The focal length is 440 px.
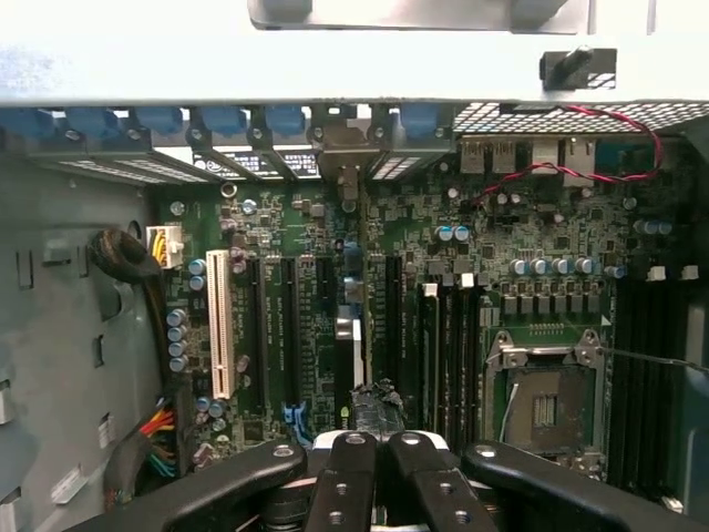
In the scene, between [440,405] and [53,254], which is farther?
[440,405]

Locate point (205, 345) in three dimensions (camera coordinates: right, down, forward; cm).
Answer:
(-8.9, 4.5, 26.2)

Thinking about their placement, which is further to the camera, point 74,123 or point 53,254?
point 53,254

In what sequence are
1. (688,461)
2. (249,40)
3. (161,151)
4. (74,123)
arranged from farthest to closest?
(688,461)
(161,151)
(74,123)
(249,40)

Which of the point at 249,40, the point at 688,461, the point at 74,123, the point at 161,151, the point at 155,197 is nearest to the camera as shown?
the point at 249,40

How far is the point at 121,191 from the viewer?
0.731ft

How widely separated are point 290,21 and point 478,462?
26.5cm

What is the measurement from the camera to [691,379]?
27.3cm

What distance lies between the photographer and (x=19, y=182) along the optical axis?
0.15 meters

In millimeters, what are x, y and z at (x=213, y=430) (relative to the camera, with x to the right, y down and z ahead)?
(-86, 98, 267)

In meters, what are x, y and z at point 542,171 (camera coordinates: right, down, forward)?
(0.100, -0.053, 0.229)

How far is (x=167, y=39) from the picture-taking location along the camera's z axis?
10.3 cm

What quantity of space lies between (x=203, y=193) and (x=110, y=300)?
80mm

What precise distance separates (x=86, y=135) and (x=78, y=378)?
0.10 m

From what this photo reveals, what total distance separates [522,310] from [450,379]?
0.06 m

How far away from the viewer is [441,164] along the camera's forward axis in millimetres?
247

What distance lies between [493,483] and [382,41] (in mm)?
106

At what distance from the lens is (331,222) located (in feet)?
0.85

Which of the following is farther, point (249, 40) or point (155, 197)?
point (155, 197)

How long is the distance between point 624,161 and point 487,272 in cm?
10.4

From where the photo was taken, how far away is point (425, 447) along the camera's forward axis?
108 millimetres

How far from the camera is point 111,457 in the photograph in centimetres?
20.5

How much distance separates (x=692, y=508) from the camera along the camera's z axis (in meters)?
0.27
